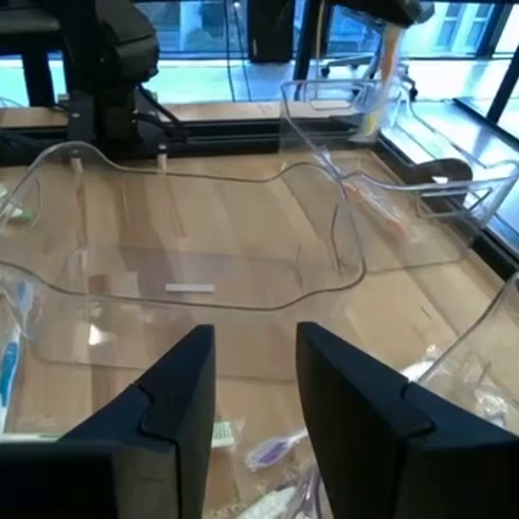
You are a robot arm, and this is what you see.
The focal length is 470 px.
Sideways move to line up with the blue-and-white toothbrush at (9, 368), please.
left: 162 mm
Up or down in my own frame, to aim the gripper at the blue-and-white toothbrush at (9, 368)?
down
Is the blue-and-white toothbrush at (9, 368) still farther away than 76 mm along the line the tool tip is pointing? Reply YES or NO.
YES
